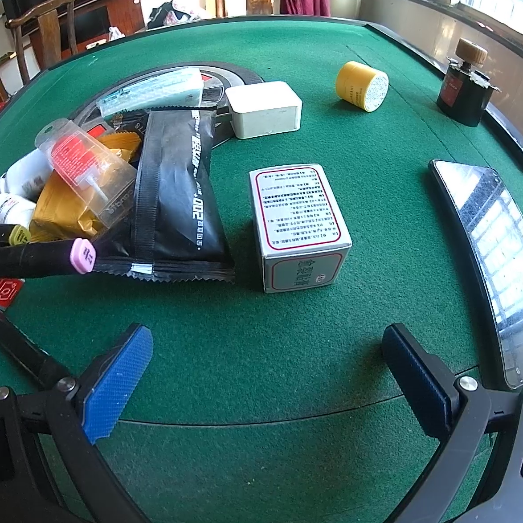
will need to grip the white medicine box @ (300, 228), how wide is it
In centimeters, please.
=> That'd be about 3.5 cm.
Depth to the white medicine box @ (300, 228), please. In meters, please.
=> Depth: 0.105 m.
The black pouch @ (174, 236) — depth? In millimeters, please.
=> It's about 113 mm away.
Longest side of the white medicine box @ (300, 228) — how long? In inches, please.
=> 2.2 in, roughly.
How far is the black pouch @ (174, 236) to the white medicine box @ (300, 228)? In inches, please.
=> Straight line: 2.1 in.
